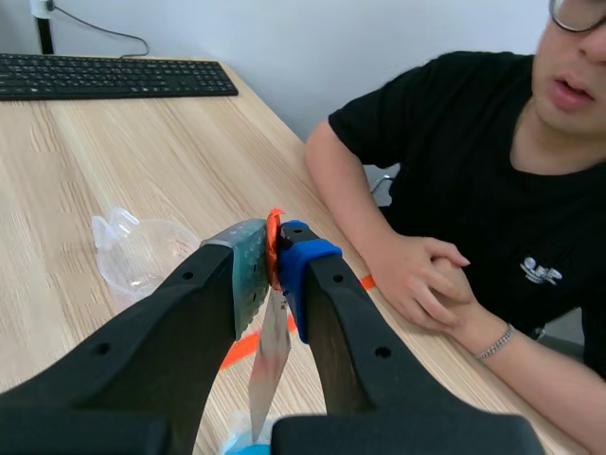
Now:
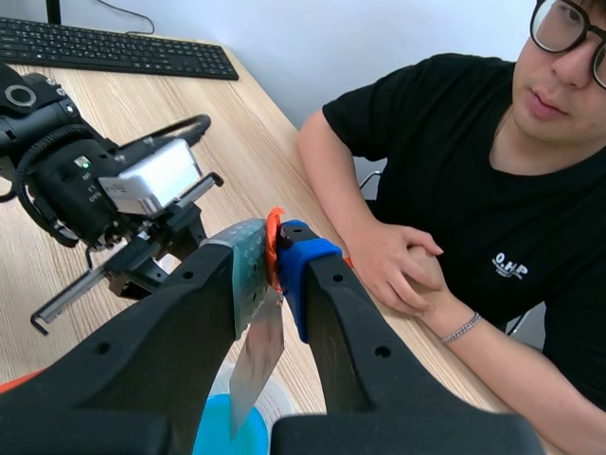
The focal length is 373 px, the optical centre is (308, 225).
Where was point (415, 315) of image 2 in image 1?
[444, 331]
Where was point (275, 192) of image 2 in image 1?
[286, 211]
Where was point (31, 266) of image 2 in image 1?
[38, 317]
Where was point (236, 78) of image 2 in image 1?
[235, 93]
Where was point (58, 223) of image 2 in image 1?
moved
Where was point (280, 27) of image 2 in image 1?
[277, 36]
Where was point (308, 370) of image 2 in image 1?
hidden
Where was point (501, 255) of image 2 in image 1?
[530, 260]
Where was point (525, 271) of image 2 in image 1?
[558, 276]
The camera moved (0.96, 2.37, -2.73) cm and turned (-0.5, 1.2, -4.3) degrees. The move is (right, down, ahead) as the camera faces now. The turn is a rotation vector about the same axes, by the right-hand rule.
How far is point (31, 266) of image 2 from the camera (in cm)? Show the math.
Same point in image 1: (38, 317)
Lens distortion: small
With the camera's turn undone = (38, 317) rotated by (0.5, -1.2, 4.3) degrees = (20, 294)
Shift in y = 294 − 266 = 28 px
Pixels from centre = 294 − 225 = 69 px
Depth = (focal length × move down − pixels from centre × move ahead) ÷ shift = (373 × 2.37 − 69 × (-2.73)) ÷ 28 = (884.01 − (-188.37)) ÷ 28 = 1072.38 ÷ 28 = 38.3 cm
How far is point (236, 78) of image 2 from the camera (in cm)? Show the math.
Same point in image 1: (235, 93)
Lens distortion: small
With the camera's turn undone = (235, 93) rotated by (0.5, -1.2, 4.3) degrees = (237, 83)
Shift in y = 83 − 78 = 5 px, too small to triangulate
Depth ≈ 80.6 cm
